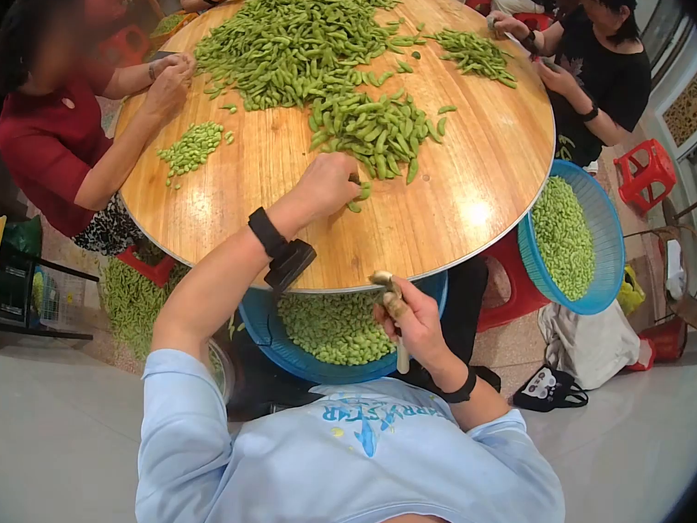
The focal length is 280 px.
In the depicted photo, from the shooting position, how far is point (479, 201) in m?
0.425

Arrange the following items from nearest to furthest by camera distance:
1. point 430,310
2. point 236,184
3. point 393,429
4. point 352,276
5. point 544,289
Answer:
point 393,429 < point 430,310 < point 352,276 < point 236,184 < point 544,289

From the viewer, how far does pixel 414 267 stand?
0.401 meters

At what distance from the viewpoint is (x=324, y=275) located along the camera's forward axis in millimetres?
399

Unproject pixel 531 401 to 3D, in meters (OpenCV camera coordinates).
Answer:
(0.777, 0.588, 0.893)

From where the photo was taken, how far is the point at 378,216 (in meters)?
0.420

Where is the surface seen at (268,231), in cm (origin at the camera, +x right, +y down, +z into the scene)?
(-9.1, -3.4, 31.3)

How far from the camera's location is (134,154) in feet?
1.435

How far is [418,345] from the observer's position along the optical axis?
31.7cm

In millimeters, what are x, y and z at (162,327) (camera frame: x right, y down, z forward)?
(-199, 74, 252)

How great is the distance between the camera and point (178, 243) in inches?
16.31

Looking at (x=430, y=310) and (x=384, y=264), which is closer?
(x=430, y=310)

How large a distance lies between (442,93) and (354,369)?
576mm

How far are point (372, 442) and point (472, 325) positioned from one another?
416 millimetres

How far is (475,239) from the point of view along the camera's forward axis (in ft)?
1.346

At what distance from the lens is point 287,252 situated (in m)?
0.321

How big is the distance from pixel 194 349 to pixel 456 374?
318mm

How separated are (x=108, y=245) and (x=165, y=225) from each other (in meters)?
0.470

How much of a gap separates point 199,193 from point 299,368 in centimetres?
36.1

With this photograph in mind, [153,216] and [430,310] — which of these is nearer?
[430,310]

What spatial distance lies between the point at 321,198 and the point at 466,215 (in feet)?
0.791

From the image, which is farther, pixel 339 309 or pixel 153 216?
pixel 339 309

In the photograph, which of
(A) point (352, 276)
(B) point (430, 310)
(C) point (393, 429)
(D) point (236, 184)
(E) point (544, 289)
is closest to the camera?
(C) point (393, 429)
